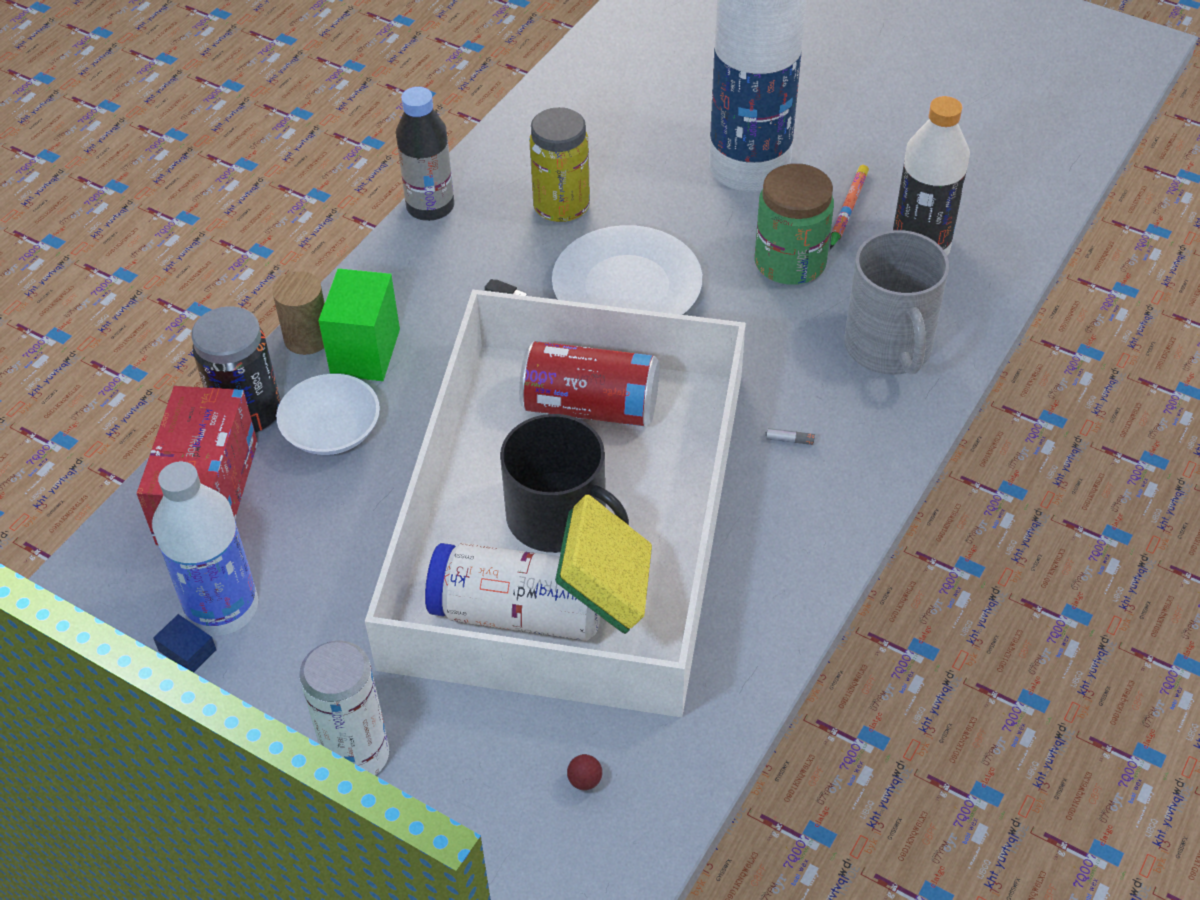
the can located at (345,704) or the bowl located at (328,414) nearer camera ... The can.
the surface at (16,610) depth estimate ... 2.7ft.
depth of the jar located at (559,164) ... 5.5ft.
